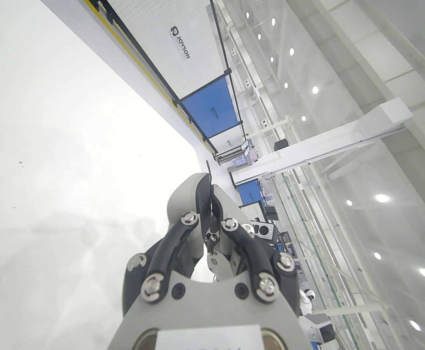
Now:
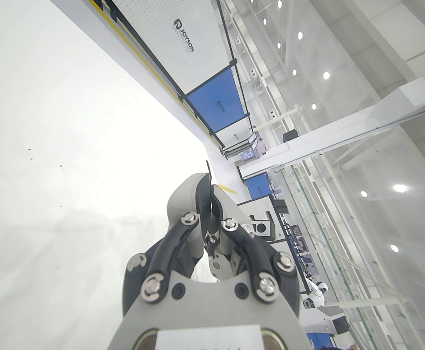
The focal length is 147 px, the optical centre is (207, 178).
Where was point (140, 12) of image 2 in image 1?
[137, 16]
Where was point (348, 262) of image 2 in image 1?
[335, 269]
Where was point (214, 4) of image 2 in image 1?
[211, 17]
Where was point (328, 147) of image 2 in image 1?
[316, 157]
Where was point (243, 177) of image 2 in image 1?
[235, 183]
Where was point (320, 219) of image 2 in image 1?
[309, 227]
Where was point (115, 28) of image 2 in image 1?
[110, 30]
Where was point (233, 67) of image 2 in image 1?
[227, 76]
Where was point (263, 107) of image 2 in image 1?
[256, 116]
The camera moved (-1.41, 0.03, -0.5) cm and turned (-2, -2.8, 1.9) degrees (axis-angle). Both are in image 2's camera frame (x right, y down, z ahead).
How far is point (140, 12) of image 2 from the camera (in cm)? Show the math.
Same point in image 1: (137, 16)
Lens distortion: small
Corrected for the turn = (137, 16) rotated by (2, 2.8, -1.9) degrees = (138, 11)
Disparity in x = 138 - 140 = -2 px, too small to triangulate
Depth ≈ 124.1 cm
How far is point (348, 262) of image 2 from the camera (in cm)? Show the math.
Same point in image 1: (335, 269)
Lens distortion: small
Corrected for the turn = (335, 269) rotated by (2, 2.8, -1.9) degrees = (348, 261)
Disparity in y = 261 - 262 = -1 px, too small to triangulate
Depth ≈ 409.6 cm
